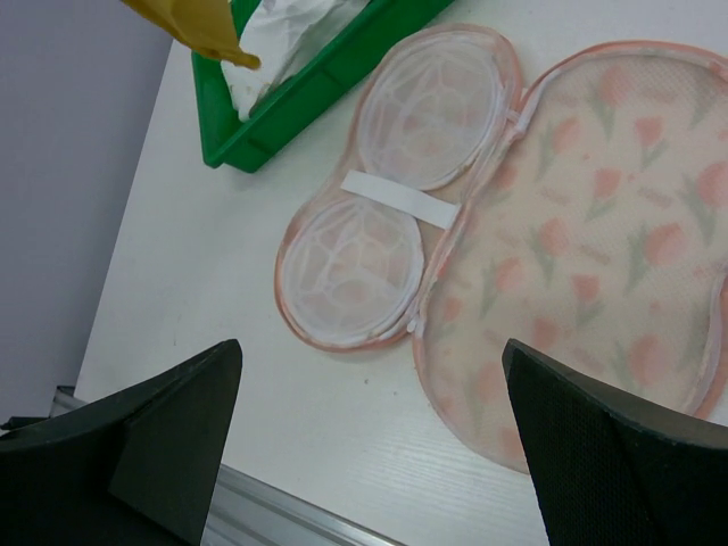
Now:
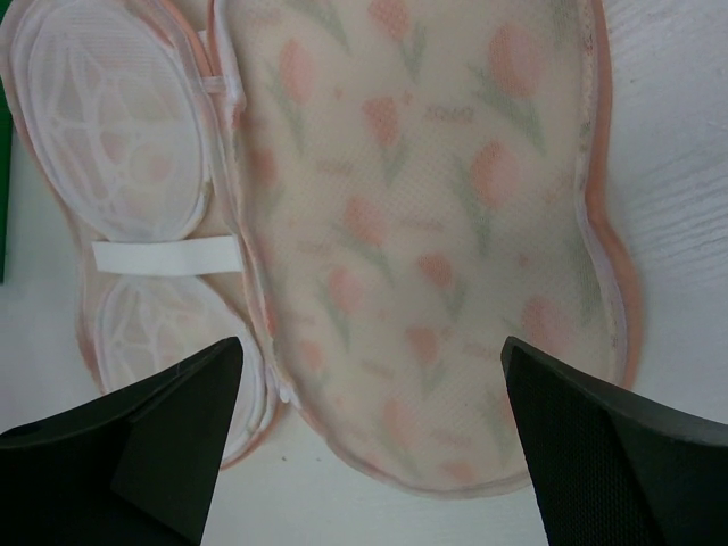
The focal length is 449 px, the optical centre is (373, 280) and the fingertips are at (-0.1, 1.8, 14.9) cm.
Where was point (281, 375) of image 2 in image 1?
[421, 310]
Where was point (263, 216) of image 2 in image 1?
[484, 204]
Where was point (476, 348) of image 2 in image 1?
[583, 353]
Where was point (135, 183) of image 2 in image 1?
[407, 151]
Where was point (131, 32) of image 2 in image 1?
[483, 71]
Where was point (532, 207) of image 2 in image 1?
[681, 273]
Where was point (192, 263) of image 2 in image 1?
[416, 208]
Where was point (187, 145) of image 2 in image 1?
[465, 142]
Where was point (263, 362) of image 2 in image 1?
[416, 292]
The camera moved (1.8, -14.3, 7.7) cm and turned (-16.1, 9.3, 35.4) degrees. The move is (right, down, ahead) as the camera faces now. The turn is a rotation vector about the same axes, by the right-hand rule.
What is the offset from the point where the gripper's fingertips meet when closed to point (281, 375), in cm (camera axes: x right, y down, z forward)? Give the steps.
Same point in image 1: (421, 310)
Lens distortion: small
With the camera's turn undone = (421, 310) rotated by (16.1, -9.3, -35.4) degrees = (322, 178)
Parallax in y = 178 - 375 = -197 px
Pixels from centre = 178 - 280 = -102 px
Depth = (focal length * move down - pixels from centre * move ahead) / parallax = (449 * (-14.3) - (-102) * 7.7) / (-197) = (-6420.7 - (-785.4)) / (-197) = -5635.3 / (-197) = 28.6 cm
Right of the camera = (x - centre x) * depth / focal length = (281 - 373) * 28.6 / 449 = -5.9 cm
Down from the camera = (y - centre y) * depth / focal length = (375 - 280) * 28.6 / 449 = 6.1 cm
Offset = (right, down, depth) - fingertips = (-5.9, 6.1, 28.6) - (-0.1, 1.8, 14.9) = (-5.8, 4.3, 13.7) cm
Between the fingers? no
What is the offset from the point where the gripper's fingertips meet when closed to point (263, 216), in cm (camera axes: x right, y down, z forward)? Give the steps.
Same point in image 1: (484, 204)
Lens distortion: small
With the camera's turn undone = (484, 204) rotated by (16.1, -9.3, -35.4) degrees = (311, 40)
Parallax in y = 40 - 216 = -176 px
Pixels from centre = 40 - 280 = -240 px
Depth = (focal length * move down - pixels from centre * move ahead) / parallax = (449 * (-14.3) - (-240) * 7.7) / (-176) = (-6420.7 - (-1848)) / (-176) = -4572.7 / (-176) = 26.0 cm
Right of the camera = (x - centre x) * depth / focal length = (263 - 373) * 26.0 / 449 = -6.4 cm
Down from the camera = (y - centre y) * depth / focal length = (216 - 280) * 26.0 / 449 = -3.7 cm
Offset = (right, down, depth) - fingertips = (-6.4, -3.7, 26.0) - (-0.1, 1.8, 14.9) = (-6.3, -5.5, 11.1) cm
Between the fingers? no
